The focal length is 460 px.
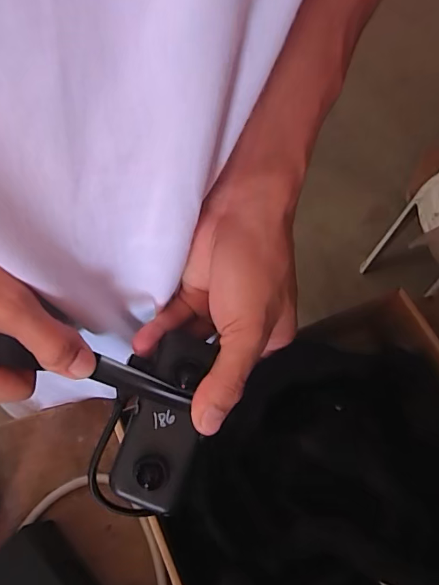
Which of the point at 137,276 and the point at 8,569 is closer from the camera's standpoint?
the point at 137,276

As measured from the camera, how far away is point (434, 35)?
1.712 metres

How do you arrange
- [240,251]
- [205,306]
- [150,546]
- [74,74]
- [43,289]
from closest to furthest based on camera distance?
[74,74]
[43,289]
[240,251]
[205,306]
[150,546]

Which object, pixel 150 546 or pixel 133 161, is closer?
pixel 133 161

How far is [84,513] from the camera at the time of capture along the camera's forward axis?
377 millimetres

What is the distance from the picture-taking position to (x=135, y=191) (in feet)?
0.739

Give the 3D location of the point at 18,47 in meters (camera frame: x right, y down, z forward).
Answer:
(-0.071, -0.085, 0.158)

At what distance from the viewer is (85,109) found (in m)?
0.187

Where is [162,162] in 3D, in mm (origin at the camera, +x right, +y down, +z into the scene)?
(-27, -60, 213)

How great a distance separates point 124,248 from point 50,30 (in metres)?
0.117

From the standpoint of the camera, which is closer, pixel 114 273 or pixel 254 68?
pixel 254 68

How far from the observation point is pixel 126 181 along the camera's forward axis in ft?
0.721

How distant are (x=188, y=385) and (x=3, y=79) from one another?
176 millimetres

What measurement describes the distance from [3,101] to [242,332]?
6.19 inches

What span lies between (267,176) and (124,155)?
8.8cm

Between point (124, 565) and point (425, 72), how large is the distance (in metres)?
1.825

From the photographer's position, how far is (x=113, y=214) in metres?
0.234

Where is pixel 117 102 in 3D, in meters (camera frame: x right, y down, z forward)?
(-0.043, -0.077, 0.187)

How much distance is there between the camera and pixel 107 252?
9.94 inches

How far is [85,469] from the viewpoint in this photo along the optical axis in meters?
0.397

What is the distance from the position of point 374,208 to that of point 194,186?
1493 millimetres

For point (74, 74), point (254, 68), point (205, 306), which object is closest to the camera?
point (74, 74)

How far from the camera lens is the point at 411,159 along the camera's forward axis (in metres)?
1.571
